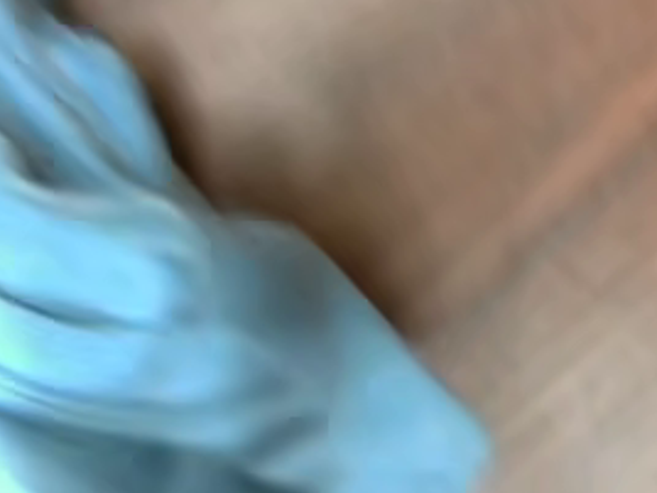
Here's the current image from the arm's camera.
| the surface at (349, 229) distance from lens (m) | 0.202 |
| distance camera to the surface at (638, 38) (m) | 0.188 |
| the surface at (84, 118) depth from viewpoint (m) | 0.194 |
